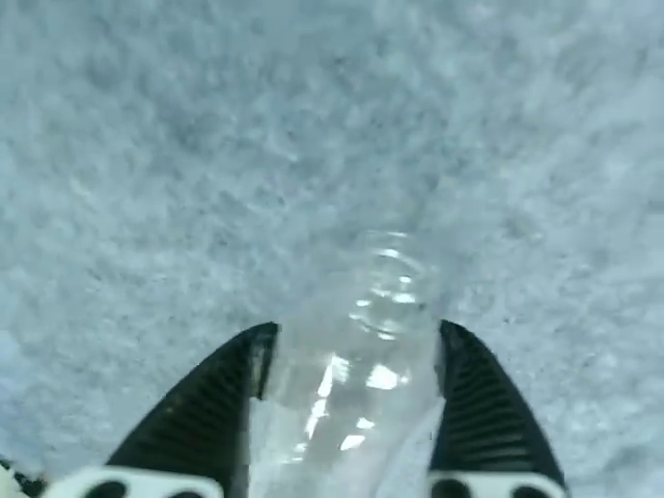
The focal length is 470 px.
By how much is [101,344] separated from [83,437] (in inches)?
2.17

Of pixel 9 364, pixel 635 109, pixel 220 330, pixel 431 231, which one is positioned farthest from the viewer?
pixel 9 364

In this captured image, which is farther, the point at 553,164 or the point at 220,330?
the point at 220,330

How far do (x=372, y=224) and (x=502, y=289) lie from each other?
3.7 cm

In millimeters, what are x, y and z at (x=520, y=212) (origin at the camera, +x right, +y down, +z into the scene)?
(40, -8, 107)

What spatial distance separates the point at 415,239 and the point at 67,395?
0.14 metres

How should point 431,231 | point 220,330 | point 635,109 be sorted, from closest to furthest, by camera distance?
point 635,109, point 431,231, point 220,330

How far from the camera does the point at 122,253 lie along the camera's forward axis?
0.438 ft

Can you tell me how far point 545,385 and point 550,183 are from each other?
61 mm

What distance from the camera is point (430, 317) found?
122 millimetres

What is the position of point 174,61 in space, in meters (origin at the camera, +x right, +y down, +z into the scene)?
(-0.037, -0.041, 0.103)

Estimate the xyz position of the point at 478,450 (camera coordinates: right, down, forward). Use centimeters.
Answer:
(2.4, 3.6, 8.4)

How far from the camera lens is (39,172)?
124mm

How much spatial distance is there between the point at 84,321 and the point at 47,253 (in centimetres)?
2.5

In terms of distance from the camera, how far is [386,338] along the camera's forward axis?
125 mm

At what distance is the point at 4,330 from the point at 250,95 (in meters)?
0.13

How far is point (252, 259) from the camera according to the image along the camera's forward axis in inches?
4.97

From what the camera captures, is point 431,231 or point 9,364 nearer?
point 431,231

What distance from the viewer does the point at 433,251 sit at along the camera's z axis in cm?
11.6

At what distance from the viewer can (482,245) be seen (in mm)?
113

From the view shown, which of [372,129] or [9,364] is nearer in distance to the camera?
[372,129]

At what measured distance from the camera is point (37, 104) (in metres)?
0.11

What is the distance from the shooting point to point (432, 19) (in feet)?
0.29
